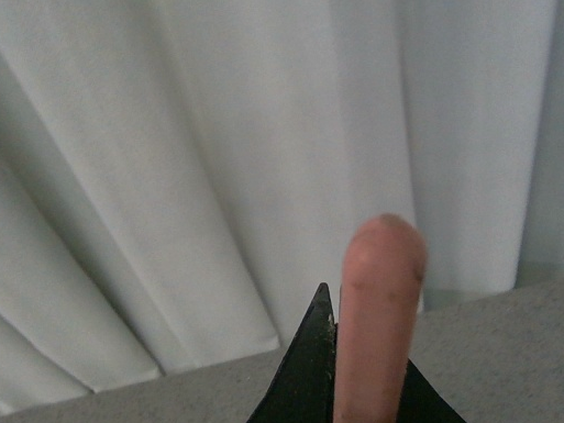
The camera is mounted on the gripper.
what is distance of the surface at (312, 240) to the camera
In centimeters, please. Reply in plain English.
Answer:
About 42.0 cm.
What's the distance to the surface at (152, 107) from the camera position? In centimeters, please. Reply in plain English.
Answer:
Somewhere near 30.1 cm.
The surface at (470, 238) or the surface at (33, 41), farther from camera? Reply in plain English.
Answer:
I'd go with the surface at (470, 238).
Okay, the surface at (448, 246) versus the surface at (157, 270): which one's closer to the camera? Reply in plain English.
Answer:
the surface at (157, 270)
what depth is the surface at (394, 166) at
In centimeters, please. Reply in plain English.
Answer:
Roughly 37.0 cm from the viewpoint.
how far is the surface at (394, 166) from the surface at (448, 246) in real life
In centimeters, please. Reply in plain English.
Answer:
About 17.0 cm.
